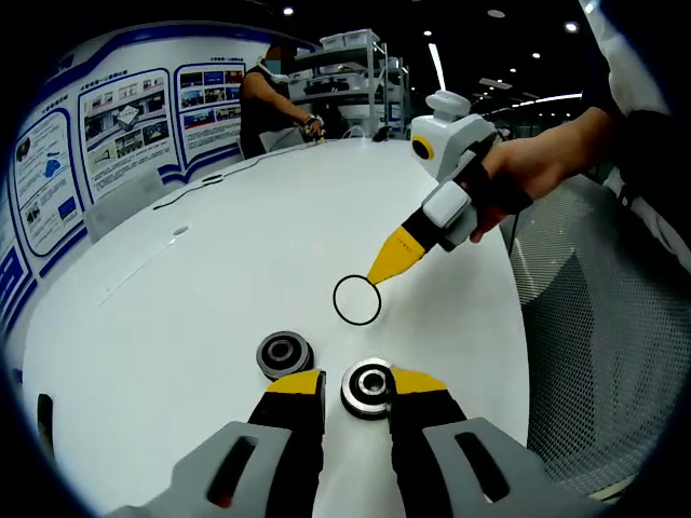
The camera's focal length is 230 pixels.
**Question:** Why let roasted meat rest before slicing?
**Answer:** Resting helps the meat keep more of its juices when it is cut.

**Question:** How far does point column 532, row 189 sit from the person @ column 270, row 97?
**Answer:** about 143.4 cm

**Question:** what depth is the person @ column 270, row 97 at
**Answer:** about 103.6 cm

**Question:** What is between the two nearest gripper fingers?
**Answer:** A round metal part with a hole.

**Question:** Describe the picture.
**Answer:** A wide-angle view shows a gripper with yellow fingertips around a round metal part on a white table, while a hand-held gripper at the right holds a thin black ring and another person works in the background.

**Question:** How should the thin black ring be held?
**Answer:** Pinch its edge gently.

